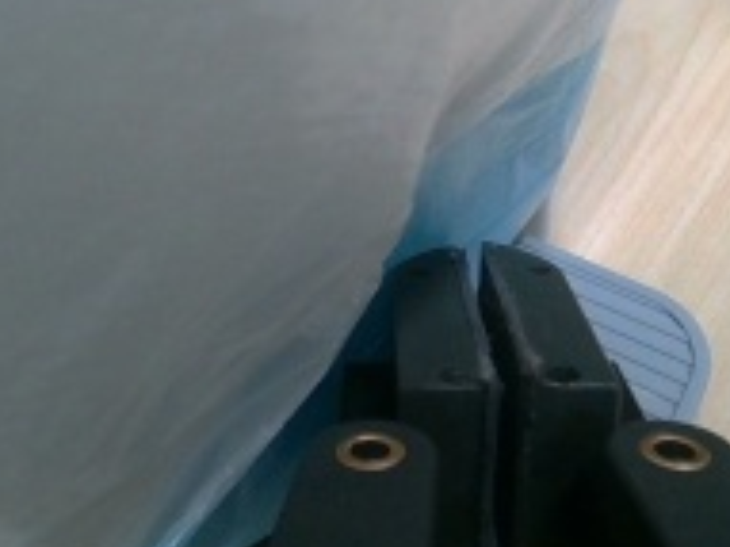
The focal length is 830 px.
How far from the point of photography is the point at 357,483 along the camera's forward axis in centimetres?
6.5

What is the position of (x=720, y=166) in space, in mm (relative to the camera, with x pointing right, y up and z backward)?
(72, 22, -164)

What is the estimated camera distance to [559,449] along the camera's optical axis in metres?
0.074

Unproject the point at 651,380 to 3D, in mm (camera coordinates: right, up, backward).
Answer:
(41, -15, -117)

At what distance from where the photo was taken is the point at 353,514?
0.202 ft

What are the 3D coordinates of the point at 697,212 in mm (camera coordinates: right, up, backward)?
(64, 12, -158)

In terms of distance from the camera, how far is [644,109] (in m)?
0.179

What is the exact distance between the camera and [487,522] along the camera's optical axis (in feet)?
0.261

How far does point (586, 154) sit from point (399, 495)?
0.126m

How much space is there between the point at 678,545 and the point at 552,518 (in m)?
0.020

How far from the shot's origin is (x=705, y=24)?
0.633 feet

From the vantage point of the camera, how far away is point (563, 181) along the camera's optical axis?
17.0cm

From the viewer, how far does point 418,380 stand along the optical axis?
7.7 centimetres

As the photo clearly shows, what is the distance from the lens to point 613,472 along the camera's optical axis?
0.067m
